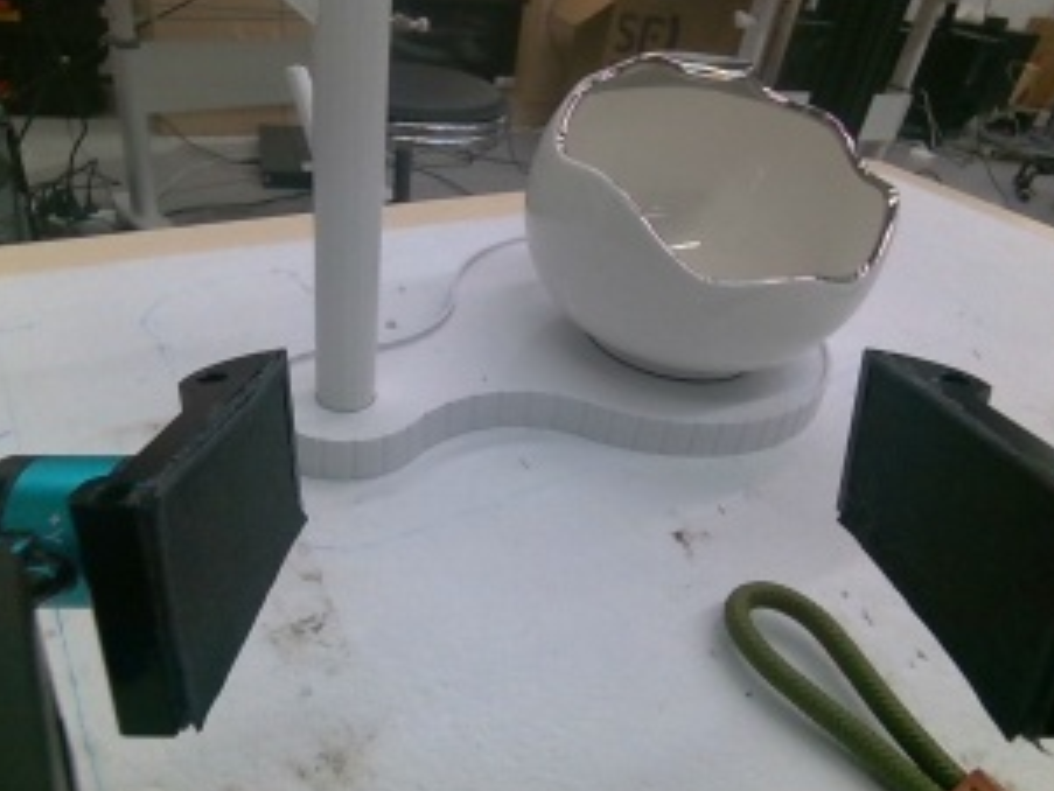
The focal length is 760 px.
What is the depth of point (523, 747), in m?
0.178
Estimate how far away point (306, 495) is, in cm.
23.8
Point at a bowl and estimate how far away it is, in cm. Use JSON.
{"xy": [712, 208], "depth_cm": 34.1}
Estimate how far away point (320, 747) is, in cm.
17.2
